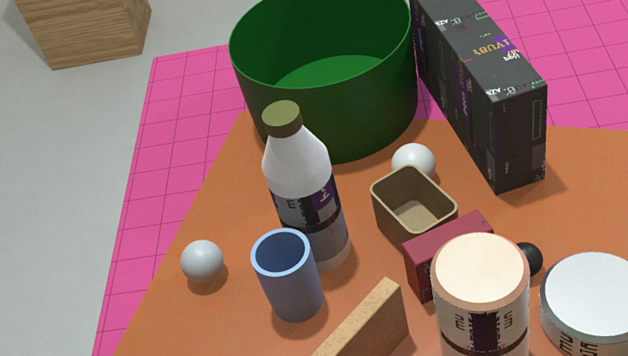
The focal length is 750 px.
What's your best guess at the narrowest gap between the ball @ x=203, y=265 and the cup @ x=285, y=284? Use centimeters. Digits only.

5.3

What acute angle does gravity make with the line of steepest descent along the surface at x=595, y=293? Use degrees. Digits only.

90

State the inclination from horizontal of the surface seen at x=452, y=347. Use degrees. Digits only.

90

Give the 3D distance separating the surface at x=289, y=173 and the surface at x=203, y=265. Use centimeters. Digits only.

13.9

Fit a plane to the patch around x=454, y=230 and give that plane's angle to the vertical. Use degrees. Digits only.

90

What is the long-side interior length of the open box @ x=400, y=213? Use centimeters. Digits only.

7.1

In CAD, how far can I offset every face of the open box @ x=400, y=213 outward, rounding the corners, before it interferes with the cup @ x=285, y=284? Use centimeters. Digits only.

7.7

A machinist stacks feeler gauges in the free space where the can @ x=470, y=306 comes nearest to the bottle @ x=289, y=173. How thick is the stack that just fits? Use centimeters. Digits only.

12.5

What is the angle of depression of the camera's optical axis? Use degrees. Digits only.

45

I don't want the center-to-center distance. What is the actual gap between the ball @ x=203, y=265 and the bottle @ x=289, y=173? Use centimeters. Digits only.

6.2

